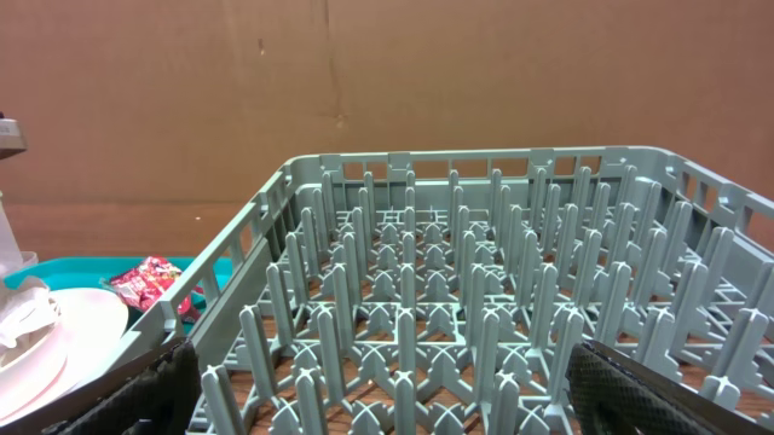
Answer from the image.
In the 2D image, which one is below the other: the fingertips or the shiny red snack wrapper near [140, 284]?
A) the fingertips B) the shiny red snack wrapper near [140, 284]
A
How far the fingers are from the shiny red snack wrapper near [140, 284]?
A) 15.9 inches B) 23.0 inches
A
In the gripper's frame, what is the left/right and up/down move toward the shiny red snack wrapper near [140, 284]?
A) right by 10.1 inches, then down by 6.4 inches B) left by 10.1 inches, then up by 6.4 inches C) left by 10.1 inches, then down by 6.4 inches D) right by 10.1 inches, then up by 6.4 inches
C
